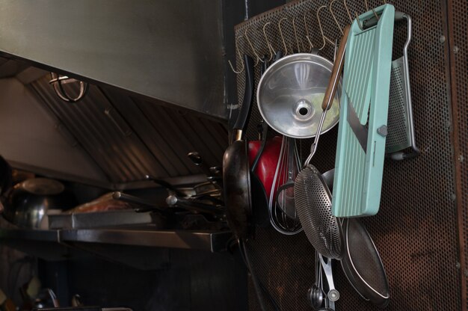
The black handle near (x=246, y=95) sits 1.6 meters from the camera.
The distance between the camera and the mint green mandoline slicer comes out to 1.3 meters.
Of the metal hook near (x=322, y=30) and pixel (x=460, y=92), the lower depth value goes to pixel (x=460, y=92).
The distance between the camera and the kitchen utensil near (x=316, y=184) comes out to 1.4 meters.
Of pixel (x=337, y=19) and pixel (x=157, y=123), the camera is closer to pixel (x=337, y=19).
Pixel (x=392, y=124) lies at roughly 1.4 meters from the camera.
